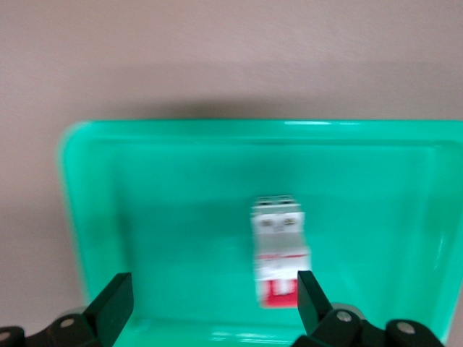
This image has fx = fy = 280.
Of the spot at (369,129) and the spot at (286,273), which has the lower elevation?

It's the spot at (369,129).

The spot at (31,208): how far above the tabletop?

It's 0.0 cm up.

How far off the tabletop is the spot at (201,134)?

It's 2.1 cm up.

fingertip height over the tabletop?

The drop is 9.7 cm.

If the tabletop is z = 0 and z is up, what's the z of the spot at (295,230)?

Its height is 4.7 cm.

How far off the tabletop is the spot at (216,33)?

Its height is 0.0 cm.

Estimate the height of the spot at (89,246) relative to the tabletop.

It's 2.5 cm up.

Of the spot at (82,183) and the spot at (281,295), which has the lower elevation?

The spot at (82,183) is lower.

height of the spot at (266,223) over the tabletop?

Its height is 4.4 cm.

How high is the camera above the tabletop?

The camera is at 23.4 cm.

